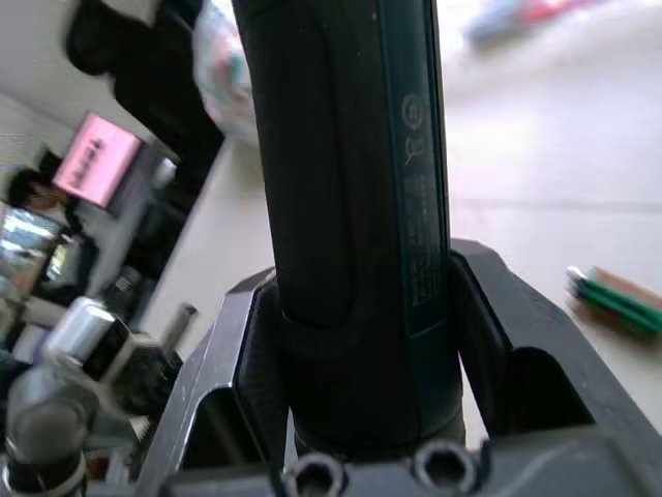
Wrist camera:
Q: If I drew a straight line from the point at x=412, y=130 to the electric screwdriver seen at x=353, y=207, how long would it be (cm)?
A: 1.6 cm
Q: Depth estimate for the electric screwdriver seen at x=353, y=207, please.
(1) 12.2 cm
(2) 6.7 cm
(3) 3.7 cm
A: (2)
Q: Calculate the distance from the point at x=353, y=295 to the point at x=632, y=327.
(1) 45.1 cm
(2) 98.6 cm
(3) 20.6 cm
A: (3)
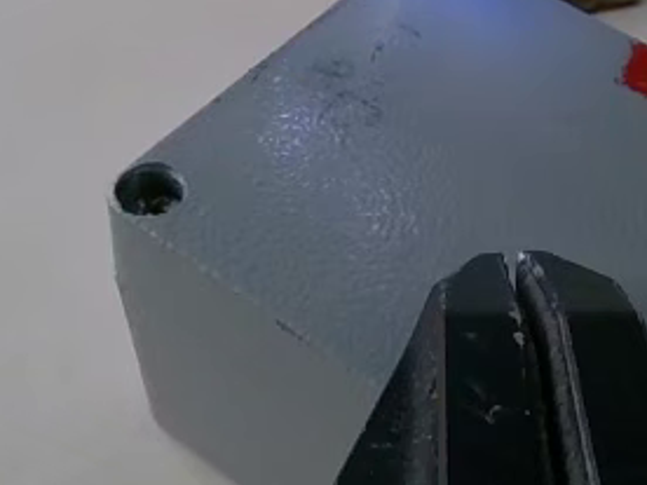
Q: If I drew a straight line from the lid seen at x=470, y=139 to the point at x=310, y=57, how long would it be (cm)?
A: 2.4 cm
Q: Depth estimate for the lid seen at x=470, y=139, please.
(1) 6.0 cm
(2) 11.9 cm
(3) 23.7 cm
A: (2)
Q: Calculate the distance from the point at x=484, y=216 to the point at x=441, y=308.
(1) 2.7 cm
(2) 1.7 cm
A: (1)
